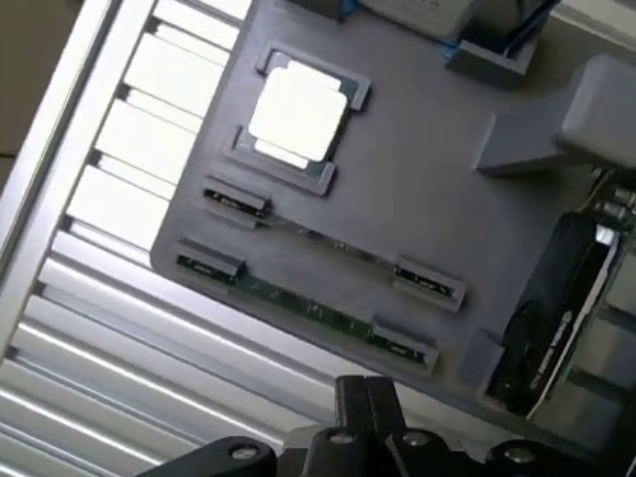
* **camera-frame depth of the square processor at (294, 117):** 30.3 cm
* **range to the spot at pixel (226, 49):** 32.5 cm
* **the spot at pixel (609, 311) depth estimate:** 33.3 cm
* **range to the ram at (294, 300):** 32.3 cm
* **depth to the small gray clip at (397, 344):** 30.6 cm
